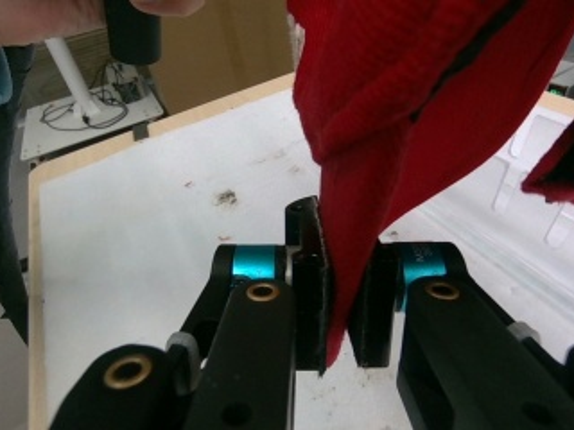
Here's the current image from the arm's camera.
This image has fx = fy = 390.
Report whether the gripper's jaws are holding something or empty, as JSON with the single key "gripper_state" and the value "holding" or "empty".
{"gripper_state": "holding"}
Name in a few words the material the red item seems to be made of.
soft fabric
the depth at the board at pixel (158, 235)? No need to be exact.
Approximately 34 cm
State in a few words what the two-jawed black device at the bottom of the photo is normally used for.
gripping and holding objects
